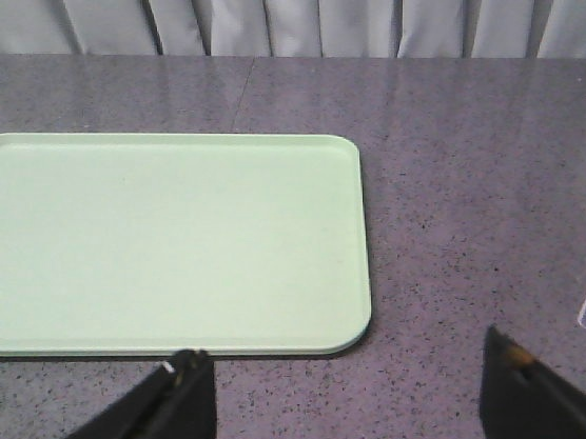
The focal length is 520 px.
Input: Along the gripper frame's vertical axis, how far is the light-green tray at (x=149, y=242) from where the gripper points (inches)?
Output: 2.9 inches down
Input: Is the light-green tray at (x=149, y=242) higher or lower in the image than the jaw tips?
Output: higher
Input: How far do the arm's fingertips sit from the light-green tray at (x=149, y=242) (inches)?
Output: approx. 13.0 inches
